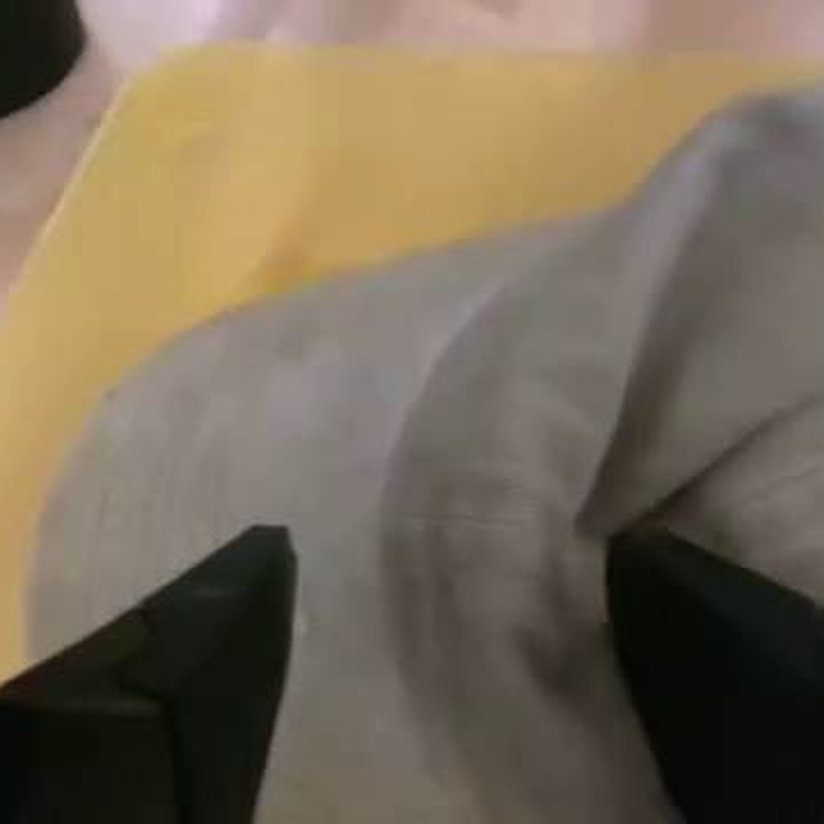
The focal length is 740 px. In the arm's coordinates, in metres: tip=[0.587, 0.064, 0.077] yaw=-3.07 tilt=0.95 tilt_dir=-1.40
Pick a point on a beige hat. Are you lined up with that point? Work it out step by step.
Beige hat: at (603, 458)
Where the gripper would land if lowered straight down: (450, 540)
Gap right in the image ~ 0.021 m
Gap up in the image ~ 0.003 m
Image right, in the arm's axes = (cos(yaw), sin(yaw)) = (cos(-3.07), sin(-3.07)) = (-0.997, -0.072)
Image up, in the arm's axes = (-sin(yaw), cos(yaw)) = (0.072, -0.997)
Move = gap right * image right + gap up * image up = 0.021 * (-0.997, -0.072) + 0.003 * (0.072, -0.997) = (-0.021, -0.005) m
New position = tip + move = (0.587, 0.064) + (-0.021, -0.005) = (0.566, 0.059) m
Length of the move = sqrt((-0.021)**2 + (-0.005)**2) = 0.022 m
Lined up (within 0.02 m)? 0.022 >= 0.02, so no
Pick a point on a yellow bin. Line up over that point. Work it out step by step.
Yellow bin: at (236, 204)
Where the gripper would land if lowered straight down: (450, 540)
Gap right in the image ~ -0.056 m
Gap up in the image ~ 0.122 m
Image right, in the arm's axes = (cos(yaw), sin(yaw)) = (cos(-3.07), sin(-3.07)) = (-0.997, -0.072)
Image up, in the arm's axes = (-sin(yaw), cos(yaw)) = (0.072, -0.997)
Move = gap right * image right + gap up * image up = -0.056 * (-0.997, -0.072) + 0.122 * (0.072, -0.997) = (0.065, -0.118) m
New position = tip + move = (0.587, 0.064) + (0.065, -0.118) = (0.652, -0.054) m
Length of the move = sqrt(0.065**2 + (-0.118)**2) = 0.135 m
Lined up to begin with (within 0.02 m)? 0.135 >= 0.02, so no
